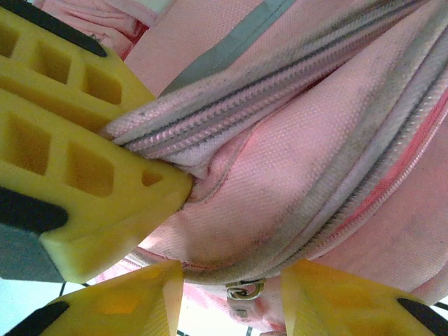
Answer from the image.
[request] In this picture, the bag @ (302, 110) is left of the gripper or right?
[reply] My answer: right.
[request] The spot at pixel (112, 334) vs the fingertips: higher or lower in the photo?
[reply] The spot at pixel (112, 334) is lower in the photo.
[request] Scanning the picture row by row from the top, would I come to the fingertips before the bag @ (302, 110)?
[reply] No.
